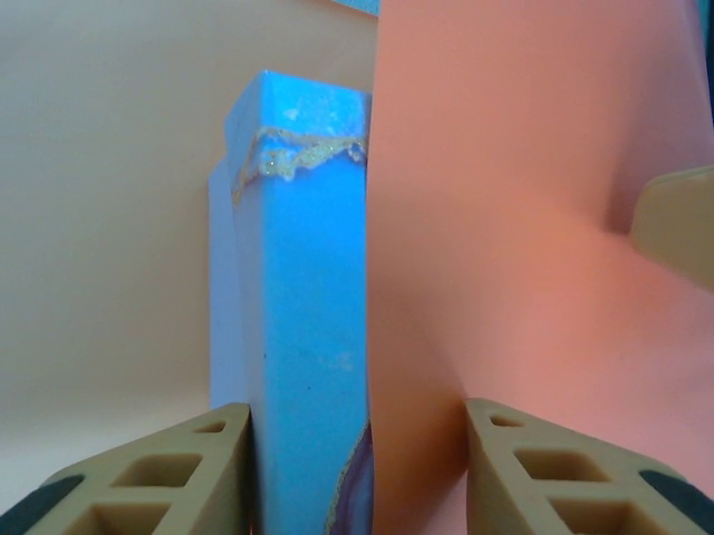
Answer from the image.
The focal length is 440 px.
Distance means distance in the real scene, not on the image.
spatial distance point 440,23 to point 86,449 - 13.5 cm
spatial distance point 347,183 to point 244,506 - 6.2 cm
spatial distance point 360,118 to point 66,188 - 8.9 cm
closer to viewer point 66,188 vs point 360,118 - point 360,118
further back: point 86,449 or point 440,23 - point 86,449
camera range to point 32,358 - 11.1 cm
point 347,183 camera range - 7.3 cm
